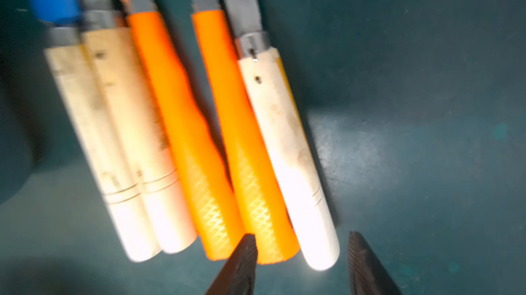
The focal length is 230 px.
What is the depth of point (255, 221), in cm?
13.5
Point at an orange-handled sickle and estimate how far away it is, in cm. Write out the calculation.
Location: (260, 201)
Edge pixels: (199, 12), (280, 261)
Size in pixels = √((280 − 199)² + (261 − 12)²) = 262 px
True size ≈ 14.1 cm
Depth = focal length × true size ÷ size in pixels = 230 × 14.1 ÷ 262 = 12.4 cm
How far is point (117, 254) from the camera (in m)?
0.183
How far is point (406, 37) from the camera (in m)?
0.120
